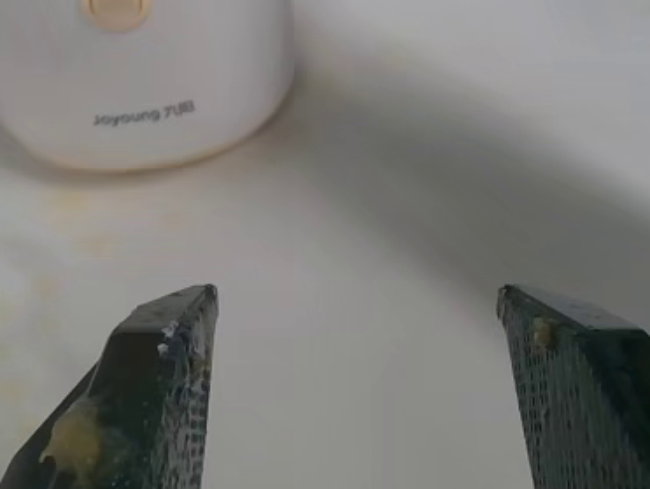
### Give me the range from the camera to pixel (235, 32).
26.0 centimeters

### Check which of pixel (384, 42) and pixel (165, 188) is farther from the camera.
pixel (384, 42)

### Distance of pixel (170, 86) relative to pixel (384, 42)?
11.9 centimeters

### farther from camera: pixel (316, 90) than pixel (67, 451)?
yes

